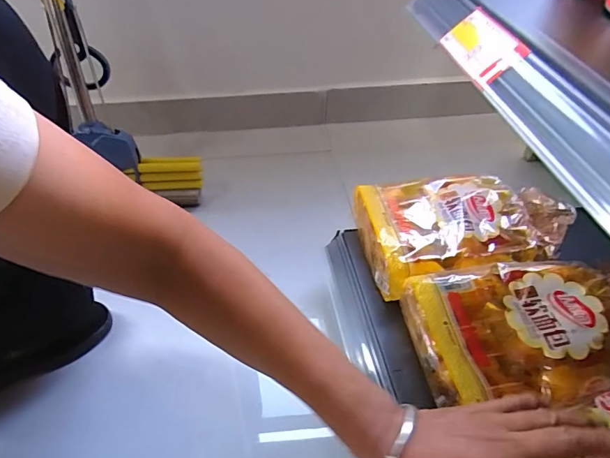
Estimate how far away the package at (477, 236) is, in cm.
60.7
